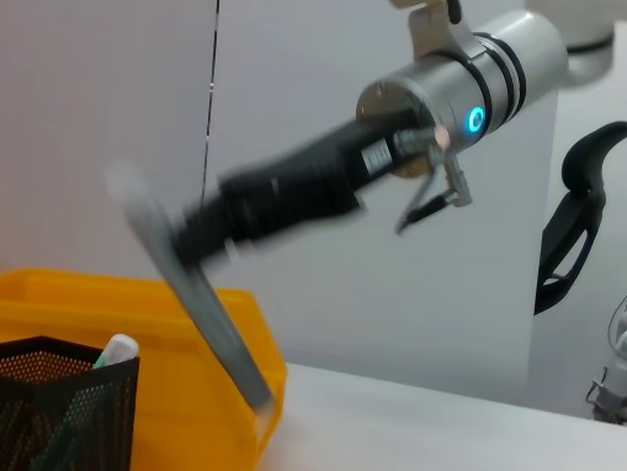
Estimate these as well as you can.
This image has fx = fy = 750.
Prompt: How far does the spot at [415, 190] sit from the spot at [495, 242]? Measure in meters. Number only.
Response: 0.110

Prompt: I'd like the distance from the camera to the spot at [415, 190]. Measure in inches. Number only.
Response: 34.5

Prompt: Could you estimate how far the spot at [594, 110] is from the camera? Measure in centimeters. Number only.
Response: 245.2

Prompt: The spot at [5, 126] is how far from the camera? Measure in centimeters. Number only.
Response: 58.2

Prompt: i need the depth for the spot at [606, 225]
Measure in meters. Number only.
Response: 2.474

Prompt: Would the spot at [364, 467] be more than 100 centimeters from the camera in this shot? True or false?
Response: false

